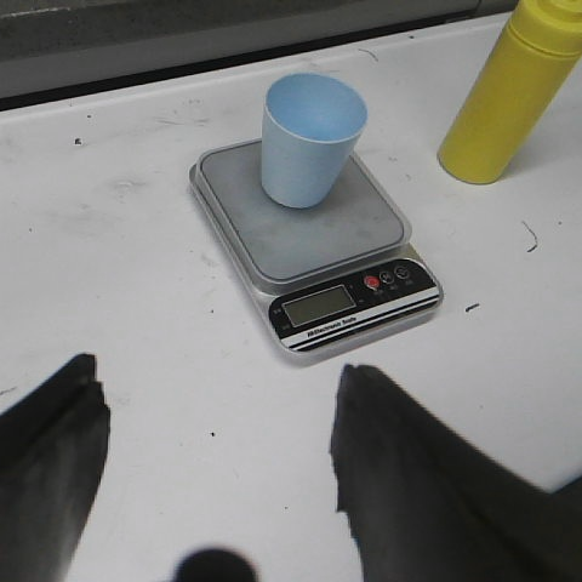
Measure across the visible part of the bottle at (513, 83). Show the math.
Actual size: about 6.0 cm
Endpoints: (484, 66), (548, 103)
Size in pixels = sqrt((548 - 484)^2 + (103 - 66)^2) = 74 px
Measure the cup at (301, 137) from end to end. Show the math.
Actual size: about 9.9 cm
Endpoints: (271, 197), (331, 78)
Size in pixels = sqrt((331 - 271)^2 + (197 - 78)^2) = 133 px
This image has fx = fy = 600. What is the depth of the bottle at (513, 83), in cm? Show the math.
Depth = focal length * actual size / size in pixels = 600 * 6.0 / 74 = 48.6 cm
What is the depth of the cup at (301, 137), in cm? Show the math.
Depth = focal length * actual size / size in pixels = 600 * 9.9 / 133 = 44.7 cm
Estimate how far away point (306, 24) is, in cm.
64.9
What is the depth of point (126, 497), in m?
0.37
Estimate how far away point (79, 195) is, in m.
0.51
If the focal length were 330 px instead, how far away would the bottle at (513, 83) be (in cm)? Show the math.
Depth = focal length * actual size / size in pixels = 330 * 6.0 / 74 = 26.8 cm
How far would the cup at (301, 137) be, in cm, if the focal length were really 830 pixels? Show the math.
Depth = focal length * actual size / size in pixels = 830 * 9.9 / 133 = 61.8 cm
